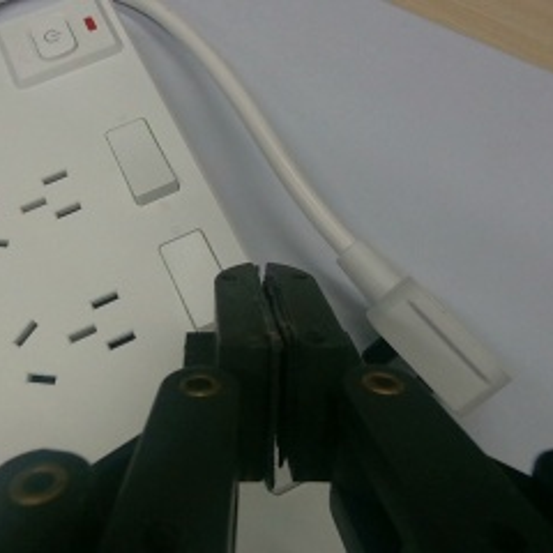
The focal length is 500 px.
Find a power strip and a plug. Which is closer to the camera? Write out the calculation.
Power strip: at (81, 245), depth ≈ 14.6 cm
Plug: at (411, 319), depth ≈ 12.5 cm
Compare the depths: 12.5 < 14.6
Closer to the camera: plug
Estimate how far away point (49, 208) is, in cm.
15.1
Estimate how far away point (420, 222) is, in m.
0.17
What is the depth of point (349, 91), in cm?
19.2
